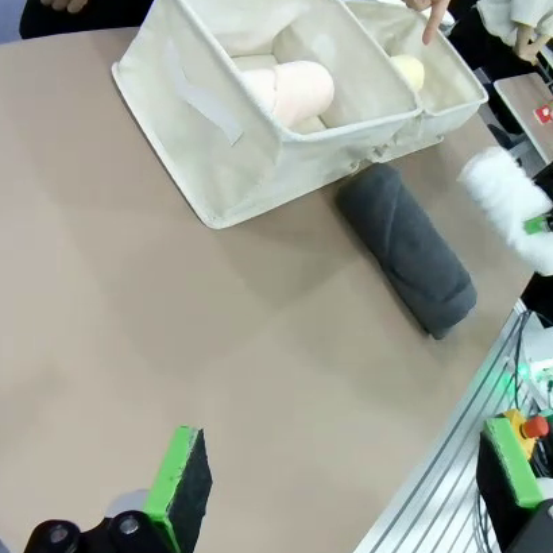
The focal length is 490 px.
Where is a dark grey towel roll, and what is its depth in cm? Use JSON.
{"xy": [422, 266], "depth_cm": 55.5}
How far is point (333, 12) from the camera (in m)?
0.56
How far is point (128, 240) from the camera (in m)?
0.39
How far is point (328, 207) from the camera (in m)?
0.57
